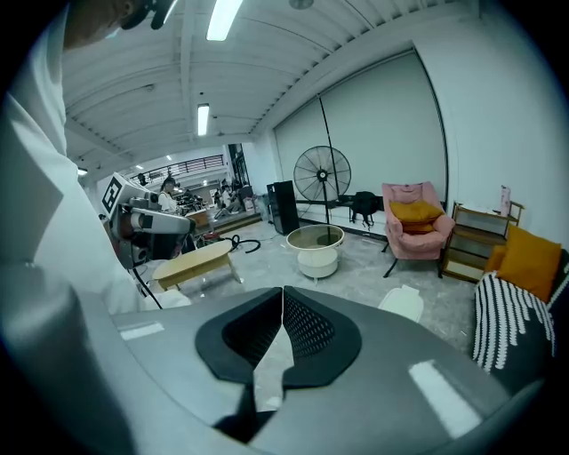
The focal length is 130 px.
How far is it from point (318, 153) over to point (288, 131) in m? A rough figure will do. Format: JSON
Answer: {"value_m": 1.9}
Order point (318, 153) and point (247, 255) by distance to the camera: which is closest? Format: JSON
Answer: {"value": "point (318, 153)"}
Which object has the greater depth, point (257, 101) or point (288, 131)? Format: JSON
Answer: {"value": "point (288, 131)"}
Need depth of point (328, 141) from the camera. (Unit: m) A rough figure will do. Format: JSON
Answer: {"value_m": 2.2}
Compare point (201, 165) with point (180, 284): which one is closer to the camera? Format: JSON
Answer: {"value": "point (180, 284)"}
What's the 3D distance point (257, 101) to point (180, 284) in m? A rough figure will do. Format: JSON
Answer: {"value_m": 3.7}
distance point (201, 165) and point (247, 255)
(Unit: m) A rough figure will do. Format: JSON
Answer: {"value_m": 6.6}
